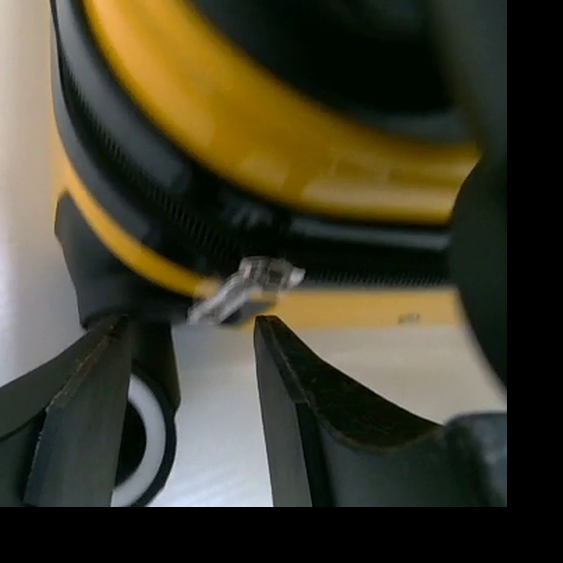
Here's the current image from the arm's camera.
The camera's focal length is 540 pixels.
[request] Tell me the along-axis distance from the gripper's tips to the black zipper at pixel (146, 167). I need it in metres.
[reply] 0.005
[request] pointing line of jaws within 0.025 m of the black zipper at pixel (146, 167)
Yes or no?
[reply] No
